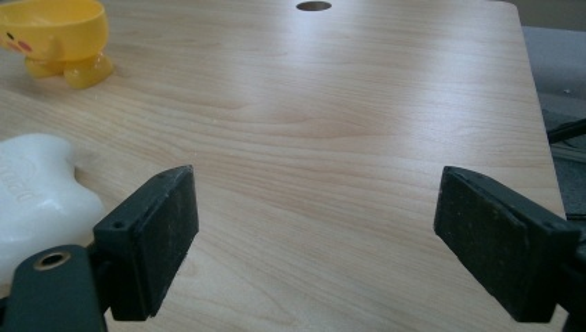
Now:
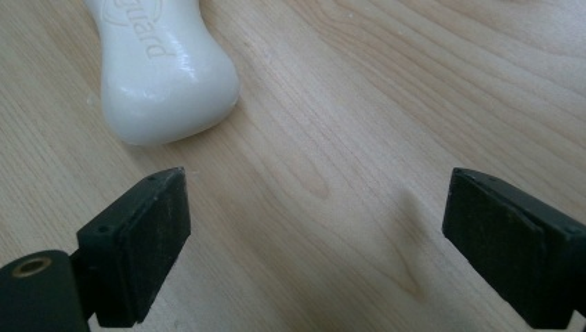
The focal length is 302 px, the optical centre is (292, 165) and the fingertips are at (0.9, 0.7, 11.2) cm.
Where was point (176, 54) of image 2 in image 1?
[45, 195]
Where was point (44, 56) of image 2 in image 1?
out of view
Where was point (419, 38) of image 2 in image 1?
[245, 153]
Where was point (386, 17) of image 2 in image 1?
[220, 148]
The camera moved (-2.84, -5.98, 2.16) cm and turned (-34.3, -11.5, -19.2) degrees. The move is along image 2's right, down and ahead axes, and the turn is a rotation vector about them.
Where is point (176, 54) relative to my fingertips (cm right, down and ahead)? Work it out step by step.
Match in image 1: (45, 195)
Lens distortion: small
With the camera's turn undone = (45, 195) rotated by (34.3, 11.5, 19.2) degrees = (130, -73)
Disparity in y = -73 - 54 = -127 px
Pixels from centre = -73 - 165 = -238 px
Depth = (focal length × move down - pixels from centre × move ahead) / disparity = (302 × (-5.98) - (-238) × 2.16) / (-127) = (-1805.96 - (-514.08)) / (-127) = -1291.88 / (-127) = 10.2 cm
Right of the camera = (x - centre x) × depth / focal length = (176 - 292) × 10.2 / 302 = -3.9 cm
Down from the camera = (y - centre y) × depth / focal length = (54 - 165) × 10.2 / 302 = -3.7 cm
Offset = (right, down, depth) - fingertips = (-3.9, -3.7, 10.2) - (0.9, 0.7, 11.2) = (-4.8, -4.4, -1.0) cm
Between the fingers? no
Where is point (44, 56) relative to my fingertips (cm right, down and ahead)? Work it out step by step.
Match in image 1: out of view, so can't triangulate
Estimated depth ≈ 14.0 cm
Right of the camera = (x - centre x) × depth / focal length = (44 - 292) × 14.0 / 302 = -11.5 cm
Down from the camera = (y - centre y) × depth / focal length = (56 - 165) × 14.0 / 302 = -5.1 cm
Offset = (right, down, depth) - fingertips = (-11.5, -5.1, 14.0) - (0.9, 0.7, 11.2) = (-12.4, -5.8, 2.8) cm
Between the fingers? no
